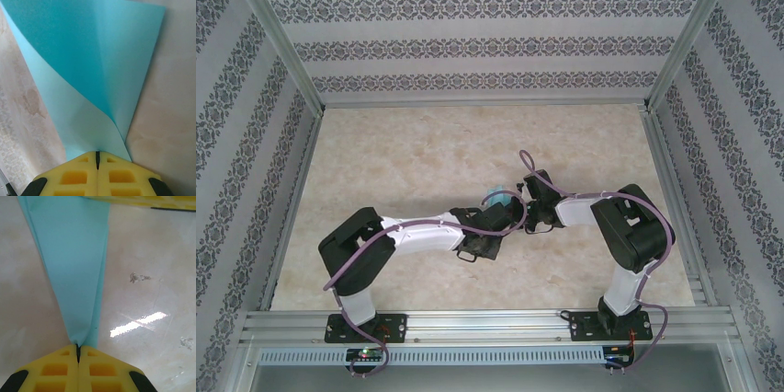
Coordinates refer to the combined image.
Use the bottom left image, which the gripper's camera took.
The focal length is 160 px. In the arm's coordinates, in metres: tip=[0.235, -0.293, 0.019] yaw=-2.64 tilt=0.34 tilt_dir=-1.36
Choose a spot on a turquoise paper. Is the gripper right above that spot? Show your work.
Turquoise paper: at (72, 257)
Where the gripper would land: (77, 348)
Offset right in the image ~ -0.004 m
Offset up in the image ~ 0.056 m
Image right, in the arm's axes = (cos(yaw), sin(yaw)) = (cos(-2.64), sin(-2.64)) = (-0.877, -0.481)
Image up, in the arm's axes = (-sin(yaw), cos(yaw)) = (0.481, -0.877)
Move = offset right * image right + offset up * image up = -0.004 * (-0.877, -0.481) + 0.056 * (0.481, -0.877) = (0.030, -0.047) m
Target = tip + move = (0.235, -0.293) + (0.030, -0.047) = (0.265, -0.340) m
Length of the move = sqrt(0.030**2 + (-0.047)**2) = 0.056 m
Lined up (within 0.02 m)? 0.056 >= 0.02, so no
